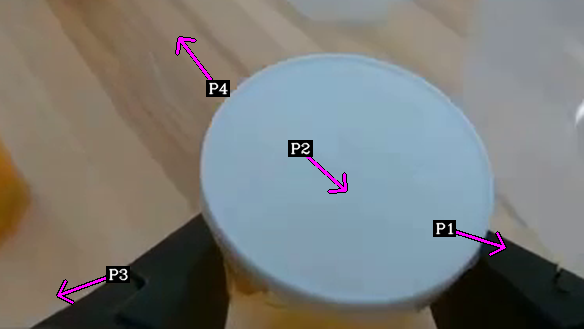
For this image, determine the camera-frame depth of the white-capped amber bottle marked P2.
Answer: about 77 millimeters
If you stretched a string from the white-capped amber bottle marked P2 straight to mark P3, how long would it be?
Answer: about 117 millimeters
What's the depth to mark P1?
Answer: about 83 millimeters
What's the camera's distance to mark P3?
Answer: about 155 millimeters
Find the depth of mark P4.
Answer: about 220 millimeters
